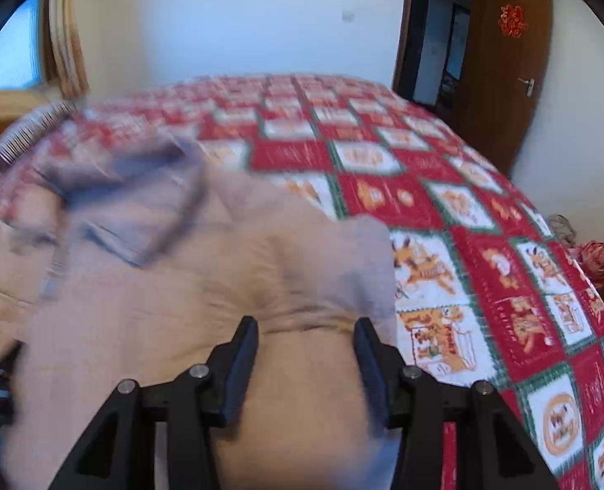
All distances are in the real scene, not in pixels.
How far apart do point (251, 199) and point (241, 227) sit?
32mm

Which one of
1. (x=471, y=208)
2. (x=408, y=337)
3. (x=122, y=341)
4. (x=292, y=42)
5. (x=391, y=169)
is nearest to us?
(x=122, y=341)

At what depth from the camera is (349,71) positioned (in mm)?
1653

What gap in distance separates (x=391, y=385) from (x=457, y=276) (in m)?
0.145

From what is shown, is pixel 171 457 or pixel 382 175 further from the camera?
pixel 382 175

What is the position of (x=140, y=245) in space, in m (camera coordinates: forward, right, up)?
(0.154, -0.114, 0.001)

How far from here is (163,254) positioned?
0.159 m

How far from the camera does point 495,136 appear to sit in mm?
1519

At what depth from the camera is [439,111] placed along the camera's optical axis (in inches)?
119.40

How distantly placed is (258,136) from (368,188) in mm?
195

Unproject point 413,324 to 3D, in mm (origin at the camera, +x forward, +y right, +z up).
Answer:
(147, 72, -51)

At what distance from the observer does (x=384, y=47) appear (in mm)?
1498

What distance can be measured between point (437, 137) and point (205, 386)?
53.0cm

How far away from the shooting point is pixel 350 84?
29.53 inches

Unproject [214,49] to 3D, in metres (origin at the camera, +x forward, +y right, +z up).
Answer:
(1.394, -0.647, 1.471)

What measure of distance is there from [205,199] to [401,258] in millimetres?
162

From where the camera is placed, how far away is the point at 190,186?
175 millimetres

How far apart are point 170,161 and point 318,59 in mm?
1950

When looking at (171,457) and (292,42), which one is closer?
(171,457)

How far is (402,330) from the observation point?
14.5 centimetres

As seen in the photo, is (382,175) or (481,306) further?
(382,175)

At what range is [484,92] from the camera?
1.492 metres

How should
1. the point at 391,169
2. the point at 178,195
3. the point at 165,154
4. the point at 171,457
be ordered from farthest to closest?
the point at 391,169 > the point at 165,154 > the point at 178,195 > the point at 171,457
